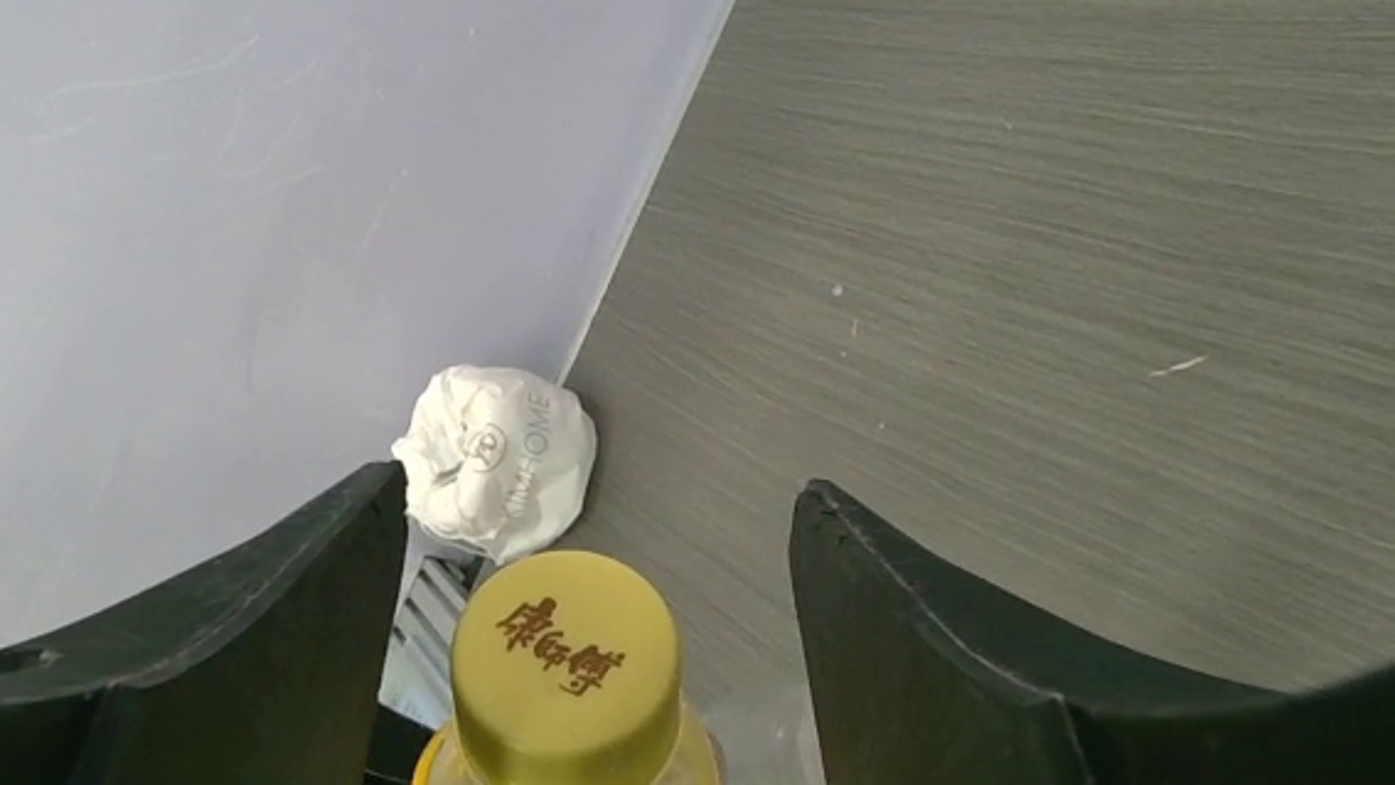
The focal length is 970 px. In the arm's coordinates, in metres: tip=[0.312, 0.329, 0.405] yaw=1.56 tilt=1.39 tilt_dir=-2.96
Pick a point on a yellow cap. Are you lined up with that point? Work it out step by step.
Yellow cap: at (567, 673)
Going straight down, the gripper lands at: (1281, 705)
Error right in the picture ~ 0.009 m (as if seen from straight overhead; perspective puts the point's pixel left of the landing spot)
Error up in the picture ~ -0.029 m (as if seen from straight overhead; perspective puts the point's pixel above the landing spot)
Picture right, in the arm's axes = (cos(yaw), sin(yaw)) = (cos(1.56), sin(1.56)) = (0.011, 1.000)
Picture up, in the arm's axes = (-sin(yaw), cos(yaw)) = (-1.000, 0.011)
Move = error right * picture right + error up * picture up = 0.009 * (0.011, 1.000) + (-0.029) * (-1.000, 0.011) = (0.029, 0.009) m
Goal = tip + move = (0.312, 0.329) + (0.029, 0.009) = (0.341, 0.338) m
Length of the move = sqrt(0.029**2 + 0.009**2) = 0.030 m
Lined up (within 0.02 m)? 0.030 >= 0.02, so no
